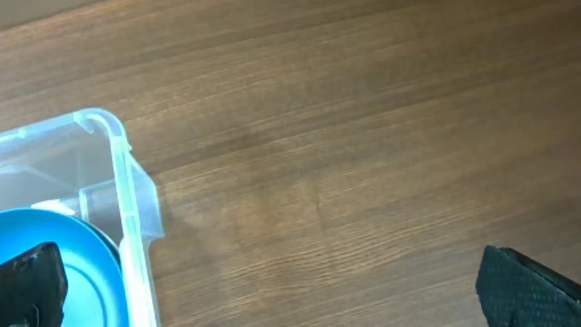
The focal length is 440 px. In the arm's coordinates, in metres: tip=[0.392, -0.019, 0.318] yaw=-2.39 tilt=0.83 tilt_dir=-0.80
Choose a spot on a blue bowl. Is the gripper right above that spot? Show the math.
Blue bowl: pixel (2, 235)
Spot straight below the gripper: (289, 282)
Gap right in the image ≈ -0.247 m
Gap up in the image ≈ 0.034 m
Image right, in the arm's axes = (cos(yaw), sin(yaw)) = (cos(-2.39), sin(-2.39)) = (-0.731, -0.683)
Image up, in the arm's axes = (-sin(yaw), cos(yaw)) = (0.683, -0.731)
Move = gap right × image right + gap up × image up = -0.247 × (-0.731, -0.683) + 0.034 × (0.683, -0.731) = (0.204, 0.144) m
New position = tip + move = (0.392, -0.019) + (0.204, 0.144) = (0.596, 0.125) m
Distance to move = √(0.204² + 0.144²) = 0.250 m
Lined up (within 0.02 m)? 0.250 ≥ 0.02, so no
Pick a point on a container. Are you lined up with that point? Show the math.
Container: pixel (55, 166)
Spot straight below the gripper: (289, 282)
Gap right in the image ≈ -0.200 m
Gap up in the image ≈ 0.090 m
Image right, in the arm's axes = (cos(yaw), sin(yaw)) = (cos(-2.39), sin(-2.39)) = (-0.731, -0.683)
Image up, in the arm's axes = (-sin(yaw), cos(yaw)) = (0.683, -0.731)
Move = gap right × image right + gap up × image up = -0.200 × (-0.731, -0.683) + 0.090 × (0.683, -0.731) = (0.208, 0.071) m
New position = tip + move = (0.392, -0.019) + (0.208, 0.071) = (0.600, 0.052) m
Distance to move = √(0.208² + 0.071²) = 0.220 m
Lined up (within 0.02 m)? 0.220 ≥ 0.02, so no
